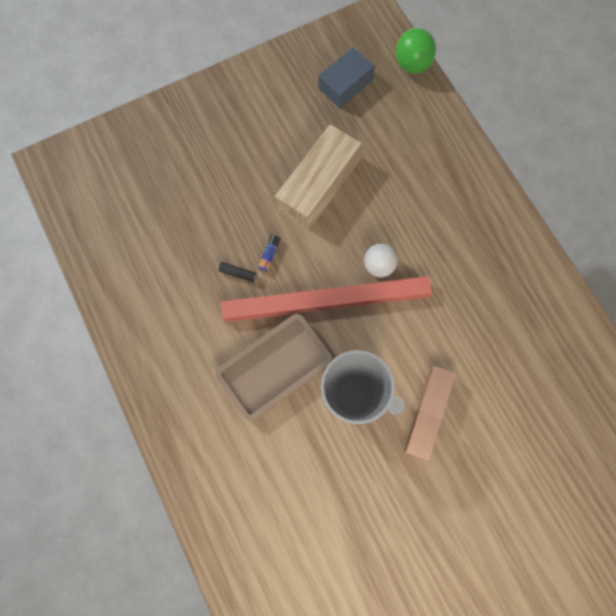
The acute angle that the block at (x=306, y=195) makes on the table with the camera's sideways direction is 55°.
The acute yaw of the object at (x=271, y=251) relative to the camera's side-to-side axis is 70°.
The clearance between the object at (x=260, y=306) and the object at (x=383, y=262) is 0.3 inches.
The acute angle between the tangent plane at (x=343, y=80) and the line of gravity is 89°.
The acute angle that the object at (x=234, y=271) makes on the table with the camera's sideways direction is 19°.
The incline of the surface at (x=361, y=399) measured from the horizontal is 0°.
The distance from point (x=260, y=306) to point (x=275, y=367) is 3.2 inches.
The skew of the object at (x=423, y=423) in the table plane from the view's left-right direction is 69°.
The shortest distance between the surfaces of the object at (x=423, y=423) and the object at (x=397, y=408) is 0.6 inches.
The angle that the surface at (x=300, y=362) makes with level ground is 0°.
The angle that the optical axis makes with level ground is 74°.
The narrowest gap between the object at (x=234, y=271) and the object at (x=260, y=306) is 0.9 inches.
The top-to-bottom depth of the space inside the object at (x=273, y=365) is 0.5 inches.
